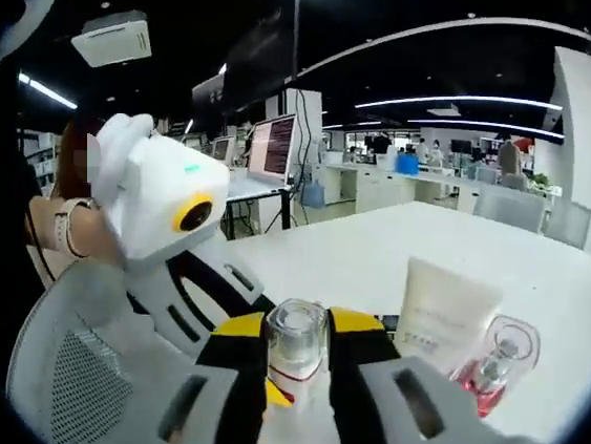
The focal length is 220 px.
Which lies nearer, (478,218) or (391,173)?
(478,218)

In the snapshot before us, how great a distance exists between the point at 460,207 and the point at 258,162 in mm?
2058

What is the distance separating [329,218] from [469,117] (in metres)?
4.467

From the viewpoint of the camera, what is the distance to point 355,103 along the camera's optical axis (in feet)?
14.814

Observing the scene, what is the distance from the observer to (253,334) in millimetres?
83

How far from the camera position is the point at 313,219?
3094 mm

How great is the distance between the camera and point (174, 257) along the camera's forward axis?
0.426 feet

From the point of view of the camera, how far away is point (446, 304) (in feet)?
0.291

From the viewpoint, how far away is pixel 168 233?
0.099 m

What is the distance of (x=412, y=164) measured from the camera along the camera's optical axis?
2.496 m

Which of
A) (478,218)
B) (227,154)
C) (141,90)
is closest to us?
(478,218)

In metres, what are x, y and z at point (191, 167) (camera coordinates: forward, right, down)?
(0.099, -0.052, -0.027)

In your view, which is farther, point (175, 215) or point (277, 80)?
point (277, 80)

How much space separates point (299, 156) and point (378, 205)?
6.444 ft

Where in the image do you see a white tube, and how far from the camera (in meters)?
(443, 314), 0.089 meters

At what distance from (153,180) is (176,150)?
0.023 metres

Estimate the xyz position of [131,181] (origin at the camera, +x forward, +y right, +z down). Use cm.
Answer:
(8.4, -7.9, -1.9)

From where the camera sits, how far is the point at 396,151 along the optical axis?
263.9cm
